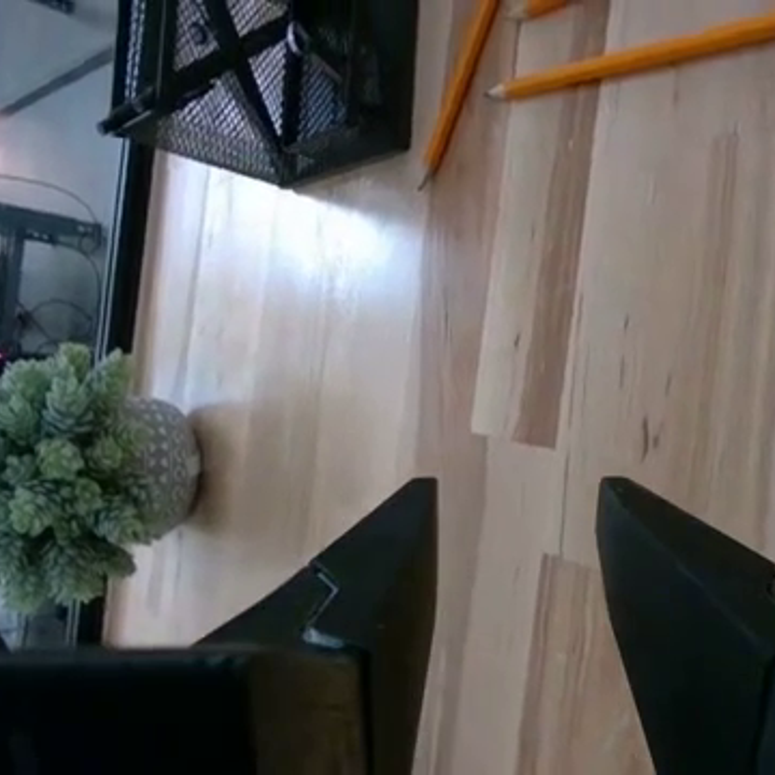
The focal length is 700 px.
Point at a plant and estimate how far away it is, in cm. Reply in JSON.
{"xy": [39, 498], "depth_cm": 35.6}
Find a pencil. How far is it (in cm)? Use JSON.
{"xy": [466, 78], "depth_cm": 30.4}
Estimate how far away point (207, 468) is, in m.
0.445
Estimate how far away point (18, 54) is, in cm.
382.2
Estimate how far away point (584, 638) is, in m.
0.247
